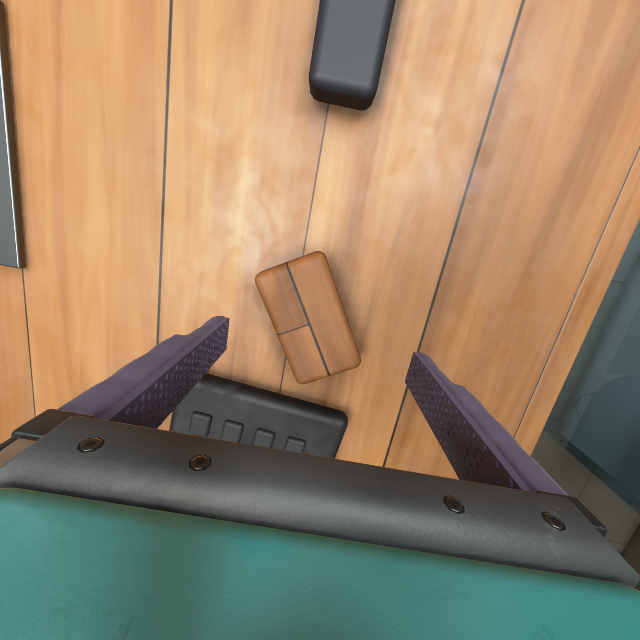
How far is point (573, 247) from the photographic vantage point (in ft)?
0.943

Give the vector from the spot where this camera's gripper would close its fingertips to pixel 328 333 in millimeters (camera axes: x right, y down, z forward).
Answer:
(8, -9, 71)

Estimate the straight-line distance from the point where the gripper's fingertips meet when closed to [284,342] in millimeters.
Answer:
82

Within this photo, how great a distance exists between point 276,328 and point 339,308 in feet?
0.205

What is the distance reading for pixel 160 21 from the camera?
0.800ft

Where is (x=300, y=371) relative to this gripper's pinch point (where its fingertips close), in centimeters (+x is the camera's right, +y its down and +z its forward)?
(-1.9, 2.9, 8.2)

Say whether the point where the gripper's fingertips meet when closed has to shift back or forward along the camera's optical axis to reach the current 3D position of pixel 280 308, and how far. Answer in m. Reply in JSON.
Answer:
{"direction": "forward", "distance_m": 0.065}

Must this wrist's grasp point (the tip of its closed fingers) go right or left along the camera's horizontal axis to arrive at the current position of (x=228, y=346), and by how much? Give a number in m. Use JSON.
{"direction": "left", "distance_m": 0.099}

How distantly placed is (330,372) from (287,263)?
113mm

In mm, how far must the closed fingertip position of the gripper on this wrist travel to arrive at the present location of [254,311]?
127

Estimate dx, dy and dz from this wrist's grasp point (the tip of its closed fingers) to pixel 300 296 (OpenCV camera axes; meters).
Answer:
(-0.017, -0.043, 0.062)

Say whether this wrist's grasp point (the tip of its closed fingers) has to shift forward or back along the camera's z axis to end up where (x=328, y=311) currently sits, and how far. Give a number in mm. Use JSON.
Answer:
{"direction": "forward", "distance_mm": 65}

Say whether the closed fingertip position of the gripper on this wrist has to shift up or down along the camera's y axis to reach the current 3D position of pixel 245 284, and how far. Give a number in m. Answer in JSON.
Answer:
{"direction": "up", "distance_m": 0.058}

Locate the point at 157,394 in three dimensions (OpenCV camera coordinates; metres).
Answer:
(-0.063, 0.029, 0.115)

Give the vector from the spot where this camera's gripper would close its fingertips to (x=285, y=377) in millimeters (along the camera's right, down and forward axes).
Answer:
(-38, 43, 123)

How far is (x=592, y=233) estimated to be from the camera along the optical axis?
0.284 meters

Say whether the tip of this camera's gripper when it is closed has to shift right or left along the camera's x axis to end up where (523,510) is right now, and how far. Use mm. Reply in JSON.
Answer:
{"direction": "right", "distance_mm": 49}

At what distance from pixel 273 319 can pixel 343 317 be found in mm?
66

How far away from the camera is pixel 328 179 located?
0.274m

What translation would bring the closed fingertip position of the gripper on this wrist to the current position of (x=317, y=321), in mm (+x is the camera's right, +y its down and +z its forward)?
(-2, -20, 68)
